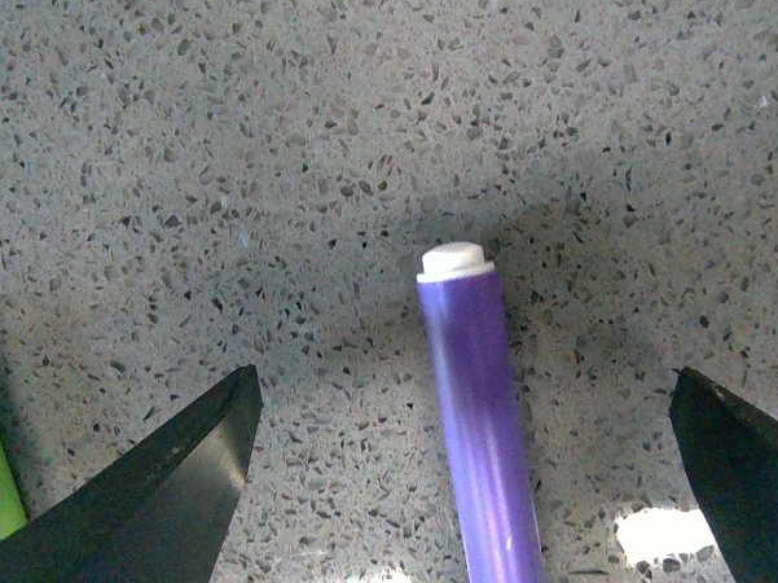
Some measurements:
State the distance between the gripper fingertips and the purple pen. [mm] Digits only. 7
